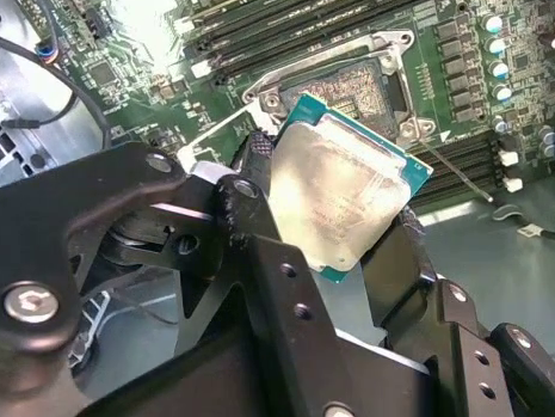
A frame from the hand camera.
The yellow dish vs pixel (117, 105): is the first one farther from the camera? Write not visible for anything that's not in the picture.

not visible

